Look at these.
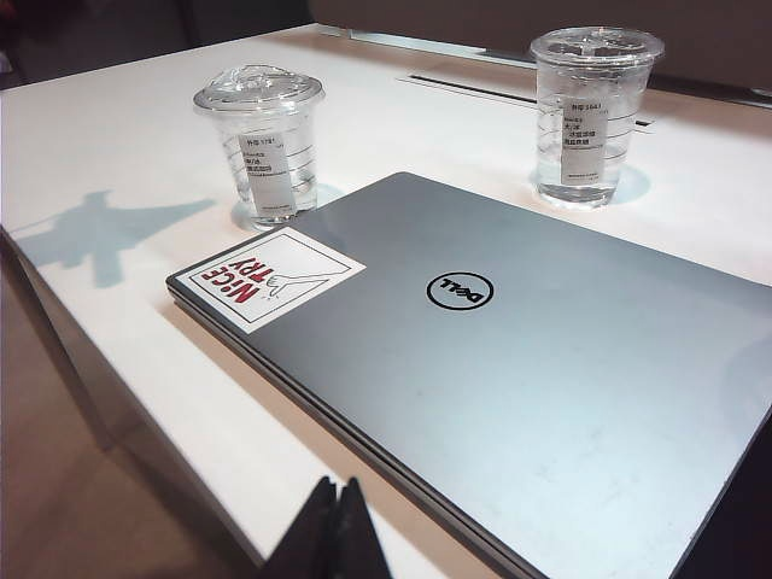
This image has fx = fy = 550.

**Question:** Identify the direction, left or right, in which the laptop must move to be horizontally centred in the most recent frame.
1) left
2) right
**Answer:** 1)

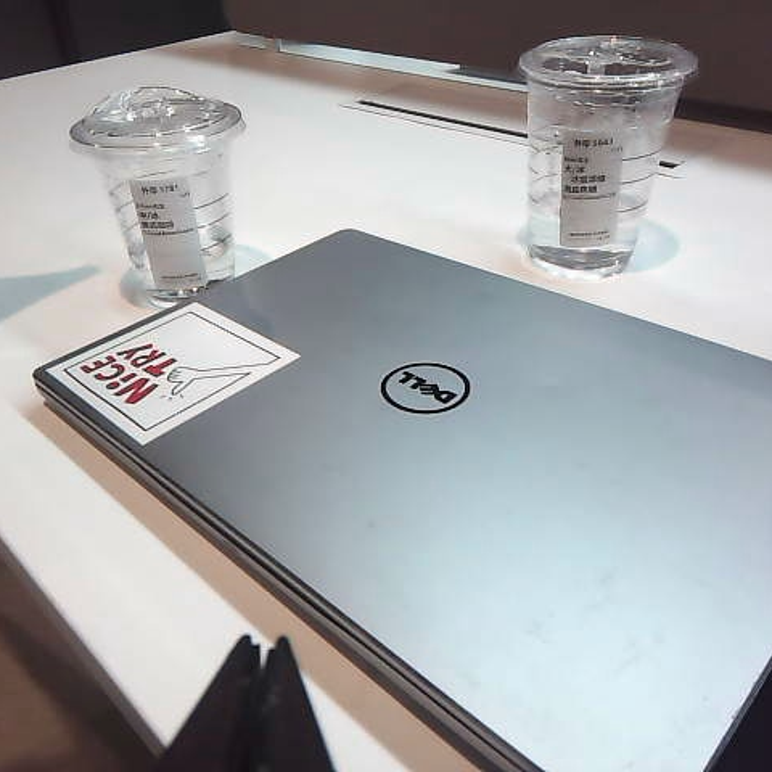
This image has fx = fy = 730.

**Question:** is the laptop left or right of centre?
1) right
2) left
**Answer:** 1)

